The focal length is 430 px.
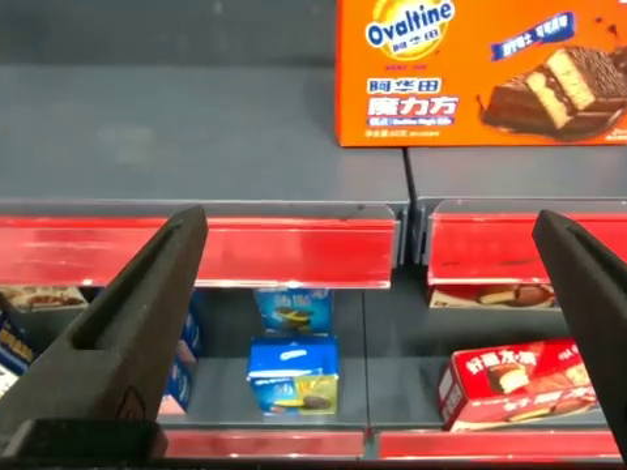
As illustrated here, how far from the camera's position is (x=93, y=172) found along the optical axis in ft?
0.83

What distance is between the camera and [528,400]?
17.97 inches

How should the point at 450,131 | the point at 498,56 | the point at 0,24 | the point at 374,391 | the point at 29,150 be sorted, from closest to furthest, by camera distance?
the point at 498,56
the point at 450,131
the point at 29,150
the point at 0,24
the point at 374,391

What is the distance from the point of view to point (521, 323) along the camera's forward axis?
61.7 cm

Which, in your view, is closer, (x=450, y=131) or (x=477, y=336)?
(x=450, y=131)

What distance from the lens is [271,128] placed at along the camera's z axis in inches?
10.65

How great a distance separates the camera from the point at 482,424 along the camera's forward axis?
0.51 m

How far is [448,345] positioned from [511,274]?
16.12 inches

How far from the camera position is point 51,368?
0.240 ft

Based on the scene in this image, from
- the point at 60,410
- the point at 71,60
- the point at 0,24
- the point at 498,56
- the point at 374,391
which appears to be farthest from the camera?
the point at 374,391

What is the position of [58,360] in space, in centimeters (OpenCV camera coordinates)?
(-4.3, 2.1, 7.4)

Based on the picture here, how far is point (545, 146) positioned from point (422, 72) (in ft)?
0.31

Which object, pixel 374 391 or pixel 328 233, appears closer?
pixel 328 233

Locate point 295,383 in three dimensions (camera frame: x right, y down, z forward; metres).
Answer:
(-0.019, 0.165, 0.478)

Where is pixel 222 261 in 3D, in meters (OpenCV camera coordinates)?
(-0.049, 0.015, 0.237)

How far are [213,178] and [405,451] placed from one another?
47.0 centimetres

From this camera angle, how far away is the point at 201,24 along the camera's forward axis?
14.34 inches

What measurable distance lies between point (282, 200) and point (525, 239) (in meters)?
0.13

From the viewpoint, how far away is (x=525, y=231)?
0.22 metres

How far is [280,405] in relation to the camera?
0.52 m

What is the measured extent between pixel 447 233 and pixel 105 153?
0.20 m

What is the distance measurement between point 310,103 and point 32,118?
0.594 ft

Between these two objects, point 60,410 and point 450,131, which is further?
point 450,131
